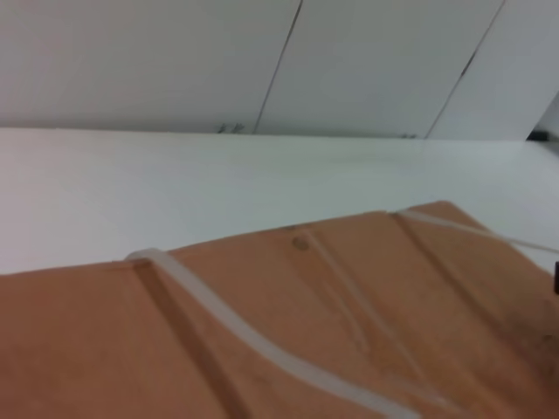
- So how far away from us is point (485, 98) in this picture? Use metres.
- That's 0.858m.
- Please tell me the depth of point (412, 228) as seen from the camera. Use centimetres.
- It's roughly 55.9cm from the lens.
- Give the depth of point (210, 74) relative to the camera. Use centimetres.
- Approximately 56.4cm.
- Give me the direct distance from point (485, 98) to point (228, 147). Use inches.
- Roughly 19.1in.
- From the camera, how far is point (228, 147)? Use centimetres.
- That's 58.9cm.
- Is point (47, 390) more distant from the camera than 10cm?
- yes
